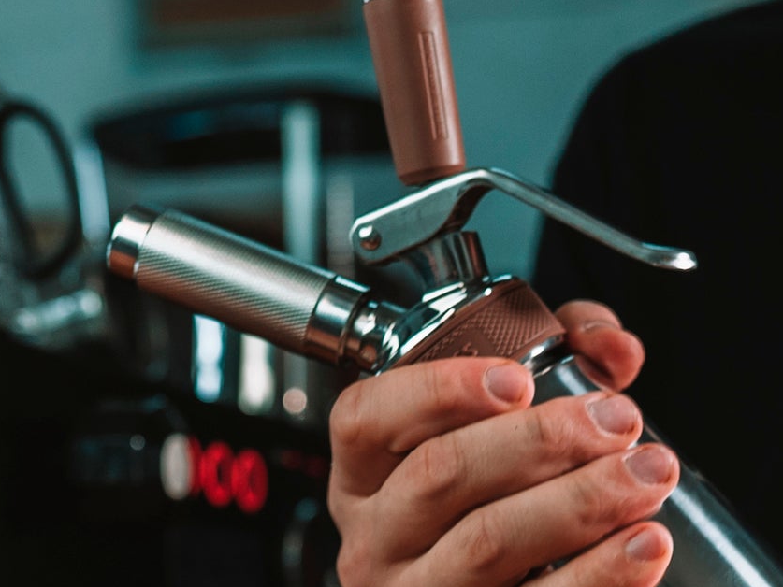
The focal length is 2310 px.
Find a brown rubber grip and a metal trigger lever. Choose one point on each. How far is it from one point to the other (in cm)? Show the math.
Brown rubber grip: at (415, 85), depth ≈ 67.2 cm
Metal trigger lever: at (464, 200), depth ≈ 66.4 cm
Offset in the image plane ≈ 3.7 cm
Depth offset = 67.2 − 66.4 = 0.8 cm
Straight-line distance = √(offset in the image plane² + depth offset²) = √(3.7² + 0.8²) = 3.8 cm
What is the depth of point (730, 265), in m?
0.961
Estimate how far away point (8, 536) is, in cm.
86.1
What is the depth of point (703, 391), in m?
0.953
